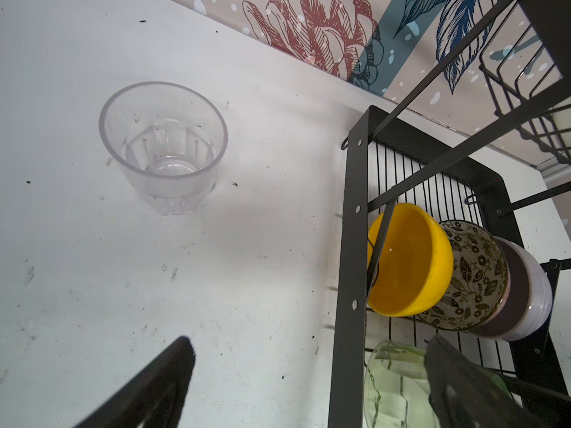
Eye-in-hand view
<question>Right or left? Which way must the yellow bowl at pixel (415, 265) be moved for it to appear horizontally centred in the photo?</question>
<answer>Left</answer>
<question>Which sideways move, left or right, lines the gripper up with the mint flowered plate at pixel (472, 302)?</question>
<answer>Right</answer>
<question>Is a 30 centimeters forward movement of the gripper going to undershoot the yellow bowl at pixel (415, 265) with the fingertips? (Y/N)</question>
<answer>N</answer>
